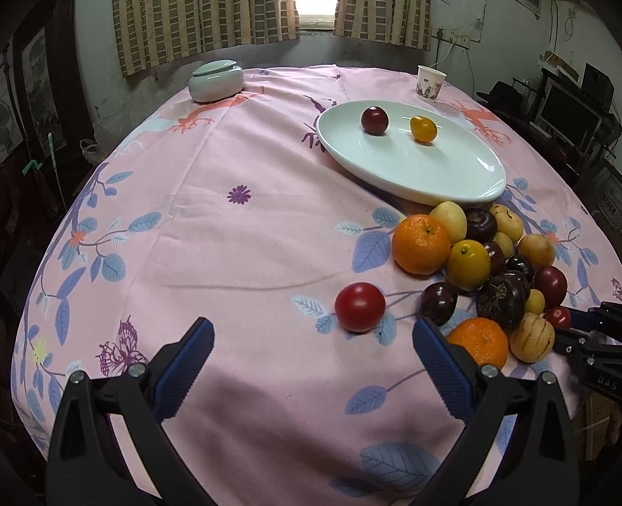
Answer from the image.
Looking at this photo, would you say point x=439, y=337 is nearer to the camera than point x=521, y=254? Return a boolean. True
How far is point x=333, y=153 from where the picture was taken? [cm] Approximately 23.1 cm
Which has more distance from the camera: point x=512, y=334 or point x=267, y=173? Point x=267, y=173
Can you tell how far point x=409, y=398 is from the camera? [cm] Approximately 12.1 cm
please estimate depth for point x=175, y=376
[cm] Approximately 7.0 cm
Distance between point x=512, y=334 and point x=409, y=398 please
[cm] Approximately 9.2 cm
